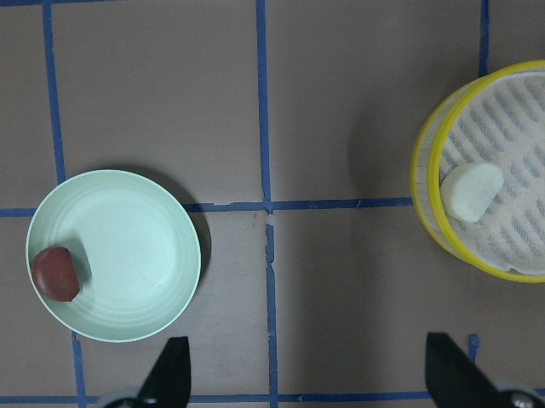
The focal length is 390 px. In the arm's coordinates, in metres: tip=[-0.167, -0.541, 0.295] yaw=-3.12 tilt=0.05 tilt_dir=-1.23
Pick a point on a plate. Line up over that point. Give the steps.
Plate: pixel (128, 234)
Where the gripper would land: (291, 236)
Offset right in the picture: about -0.194 m
Offset up in the picture: about 0.008 m
Picture right, in the arm's axes = (cos(yaw), sin(yaw)) = (cos(-3.12), sin(-3.12)) = (-1.000, -0.022)
Picture up, in the arm's axes = (-sin(yaw), cos(yaw)) = (0.022, -1.000)
Move = offset right * picture right + offset up * picture up = -0.194 * (-1.000, -0.022) + 0.008 * (0.022, -1.000) = (0.194, -0.004) m
Target = tip + move = (-0.167, -0.541) + (0.194, -0.004) = (0.027, -0.545) m
Distance to move = sqrt(0.194^2 + (-0.004)^2) = 0.194 m
Lined up already (within 0.02 m)? 0.194 >= 0.02, so no
